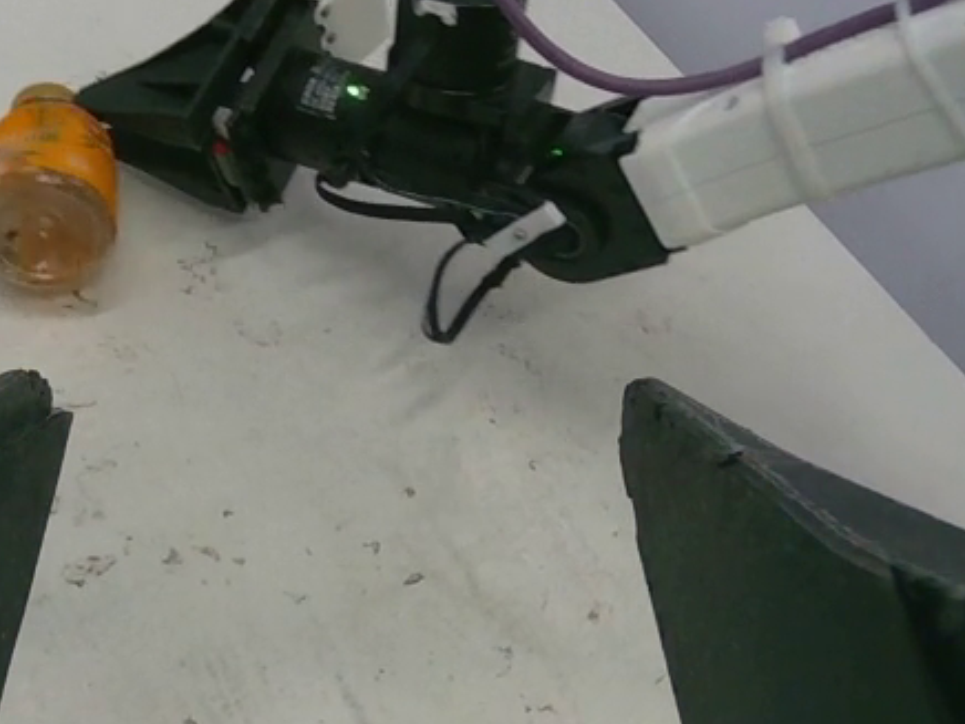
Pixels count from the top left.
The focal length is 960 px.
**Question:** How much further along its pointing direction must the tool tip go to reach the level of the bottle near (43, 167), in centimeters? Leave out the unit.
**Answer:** 21.4

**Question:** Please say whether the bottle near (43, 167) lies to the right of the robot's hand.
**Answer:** nope

